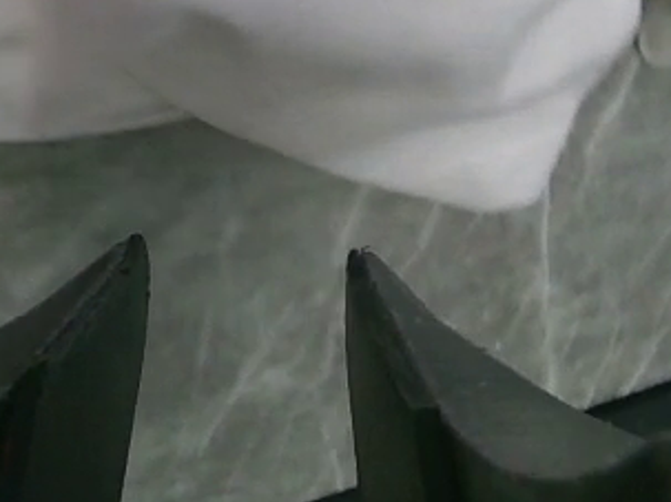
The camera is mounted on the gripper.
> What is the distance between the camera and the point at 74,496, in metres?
0.097 metres
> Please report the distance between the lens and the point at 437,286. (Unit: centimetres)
27.5 centimetres
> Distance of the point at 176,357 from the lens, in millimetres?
233 millimetres
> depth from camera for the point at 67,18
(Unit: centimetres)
18.1 centimetres
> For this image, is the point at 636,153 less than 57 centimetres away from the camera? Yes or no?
yes
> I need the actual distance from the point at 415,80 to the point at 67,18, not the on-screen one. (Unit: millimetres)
78 millimetres
